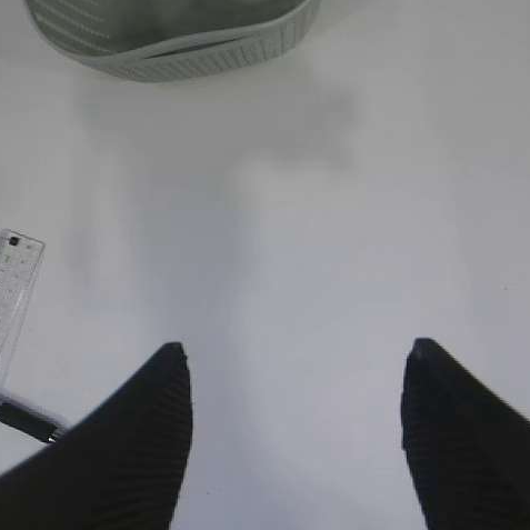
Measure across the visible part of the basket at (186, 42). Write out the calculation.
True span ≈ 13.0 cm
Edge pixels: (43, 39), (301, 39)
Span in pixels = 301 − 43 = 258 px
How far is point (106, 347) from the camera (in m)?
0.354
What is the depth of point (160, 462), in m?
0.096
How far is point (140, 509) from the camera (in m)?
0.086
